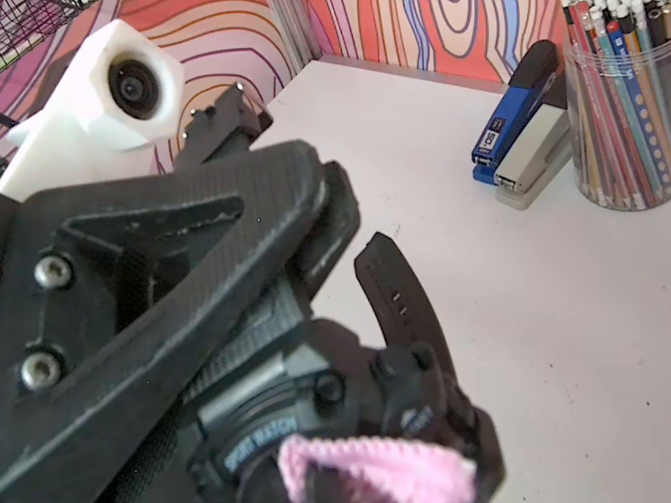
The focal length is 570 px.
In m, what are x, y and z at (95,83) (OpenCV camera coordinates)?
(-0.076, -0.050, 0.173)

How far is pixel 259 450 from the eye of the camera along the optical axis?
0.108 meters

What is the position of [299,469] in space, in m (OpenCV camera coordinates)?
(-0.006, 0.031, 0.094)

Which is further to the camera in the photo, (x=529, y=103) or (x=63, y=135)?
(x=529, y=103)

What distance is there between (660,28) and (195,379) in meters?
0.397

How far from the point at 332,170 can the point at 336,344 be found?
3.2 centimetres

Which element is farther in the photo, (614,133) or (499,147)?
(499,147)

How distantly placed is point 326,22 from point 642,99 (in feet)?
1.647

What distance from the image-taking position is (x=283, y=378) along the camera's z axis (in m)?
0.106

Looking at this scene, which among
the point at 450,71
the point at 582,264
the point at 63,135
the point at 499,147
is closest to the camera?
the point at 63,135

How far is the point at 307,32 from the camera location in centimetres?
83.7

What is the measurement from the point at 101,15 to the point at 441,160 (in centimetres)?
42.6

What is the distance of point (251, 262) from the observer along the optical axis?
0.105 meters

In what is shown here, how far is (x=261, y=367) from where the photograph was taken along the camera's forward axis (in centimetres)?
10.8

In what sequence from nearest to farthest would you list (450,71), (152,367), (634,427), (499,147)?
(152,367)
(634,427)
(499,147)
(450,71)

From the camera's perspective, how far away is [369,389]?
10.7 cm

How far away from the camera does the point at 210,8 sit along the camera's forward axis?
736 mm

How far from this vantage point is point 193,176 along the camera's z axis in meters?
0.123

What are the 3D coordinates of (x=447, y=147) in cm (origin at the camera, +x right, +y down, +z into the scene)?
(12.0, -10.9, 62.6)

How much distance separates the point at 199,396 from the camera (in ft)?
0.369

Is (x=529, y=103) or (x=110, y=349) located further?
(x=529, y=103)

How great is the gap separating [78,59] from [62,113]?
21 mm

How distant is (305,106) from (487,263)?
361mm
